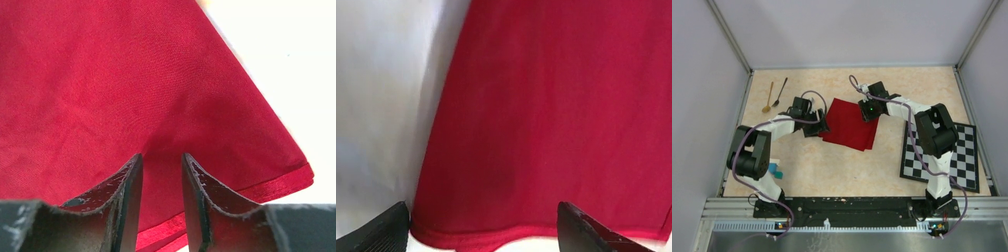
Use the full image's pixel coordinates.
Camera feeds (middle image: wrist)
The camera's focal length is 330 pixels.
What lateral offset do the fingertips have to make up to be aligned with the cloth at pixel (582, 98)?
Right by 5.2 centimeters.
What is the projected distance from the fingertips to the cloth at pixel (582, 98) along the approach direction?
5.9 centimeters.
